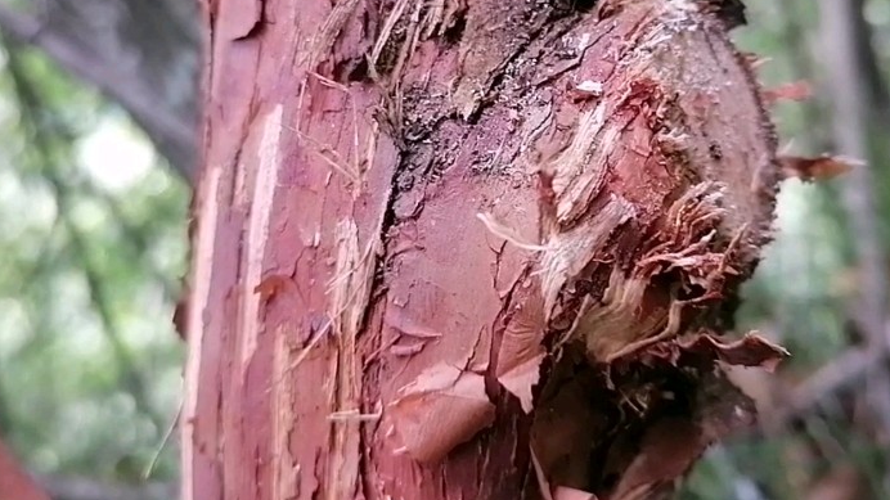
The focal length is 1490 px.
Could you tell me whether the curled bark flake located at (439,411) would fit into a gap 4 centimetres wide?
(1) Yes
(2) No
(1) Yes
Need depth of the curled bark flake located at (439,411) from the camera.
(1) 19.4 centimetres
(2) 34.1 centimetres
(2) 34.1 centimetres
